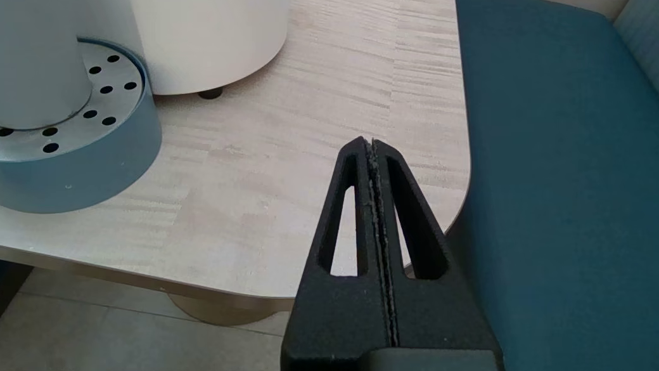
Input: what is distance between the point at (x=258, y=89) and the tray at (x=56, y=162)
A. 0.33 m
B. 0.09 m
C. 0.17 m
Output: C
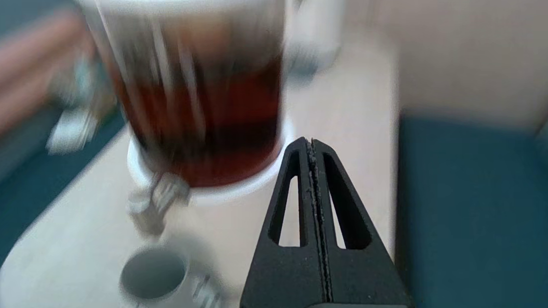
Input: what is distance between the blue bench seat at (x=482, y=222) and the point at (x=383, y=165)
A. 0.94 m
B. 0.46 m
C. 0.22 m
D. 1.93 m
Output: B
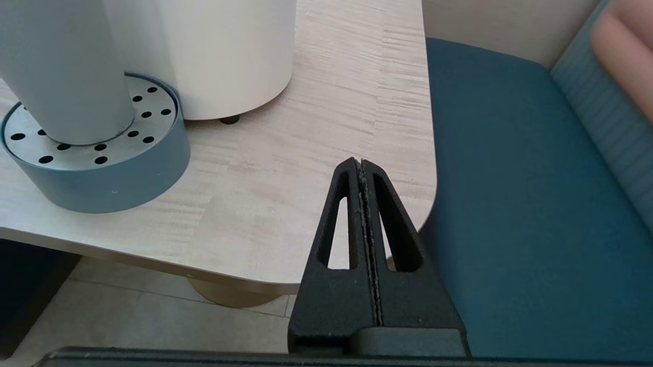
Input: what is distance between the drip tray at (x=102, y=168) and the point at (x=171, y=43)
A. 0.05 m
B. 0.11 m
Output: B
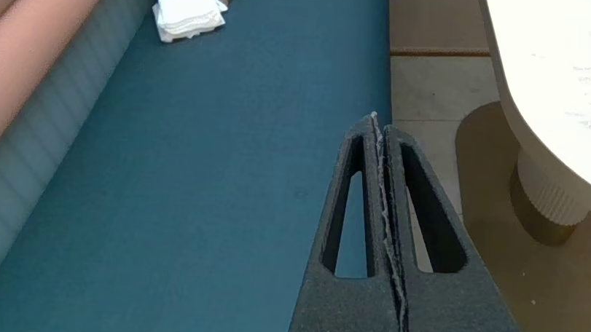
Input: what is distance between the point at (x=226, y=228) and the blue bench seat at (x=215, y=178)
A. 0.06 m
B. 0.10 m
Output: B
